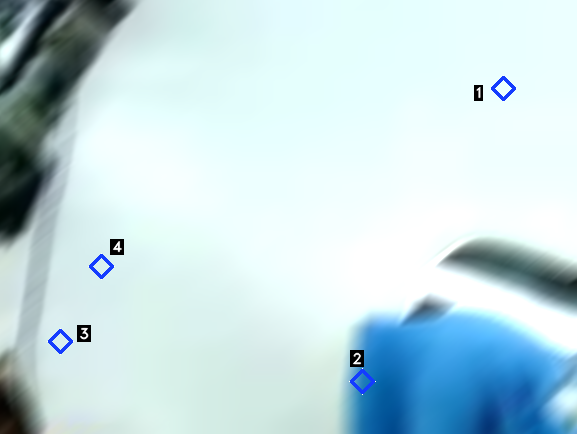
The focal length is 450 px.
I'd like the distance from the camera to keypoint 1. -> Keypoint 1 sits about 16.5 cm away.
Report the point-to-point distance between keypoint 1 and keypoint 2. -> About 12.8 cm apart.
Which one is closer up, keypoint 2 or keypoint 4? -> Keypoint 2 is closer.
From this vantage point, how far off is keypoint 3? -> Around 31.2 cm.
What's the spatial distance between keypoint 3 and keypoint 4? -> Approximately 7.4 cm.
